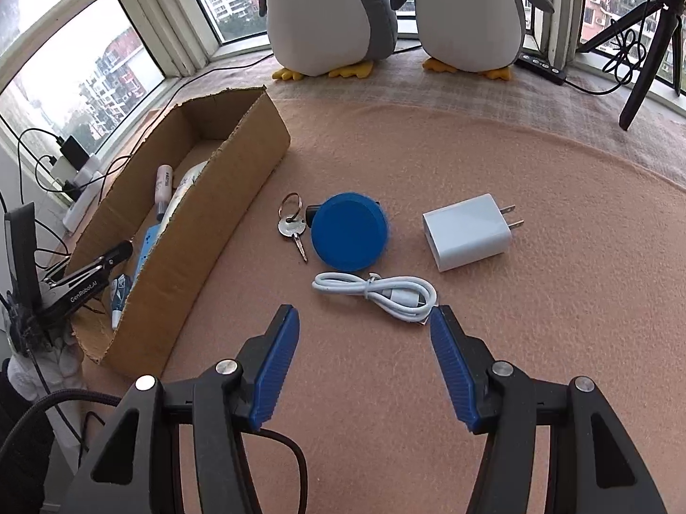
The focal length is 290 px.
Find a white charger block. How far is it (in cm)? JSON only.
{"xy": [471, 230], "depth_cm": 16.2}
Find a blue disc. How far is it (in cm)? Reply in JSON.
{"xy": [350, 228], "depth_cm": 18.0}
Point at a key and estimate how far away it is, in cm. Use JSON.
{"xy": [290, 228], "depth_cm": 21.4}
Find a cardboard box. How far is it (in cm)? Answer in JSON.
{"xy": [198, 234], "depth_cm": 18.8}
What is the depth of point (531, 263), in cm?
16.5
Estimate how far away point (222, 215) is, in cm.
20.7
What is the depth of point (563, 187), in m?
0.186
